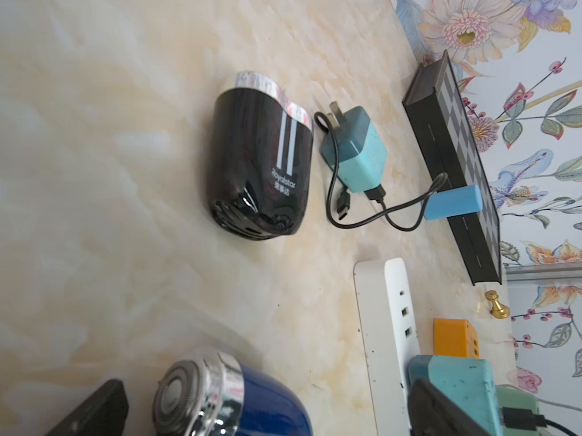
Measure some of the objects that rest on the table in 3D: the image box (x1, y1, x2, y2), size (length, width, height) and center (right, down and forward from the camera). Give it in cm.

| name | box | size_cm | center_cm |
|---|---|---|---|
| black electric shaver | [207, 71, 313, 240] | [6.5, 4.4, 3.4] | [-1.9, -2.3, 13.9] |

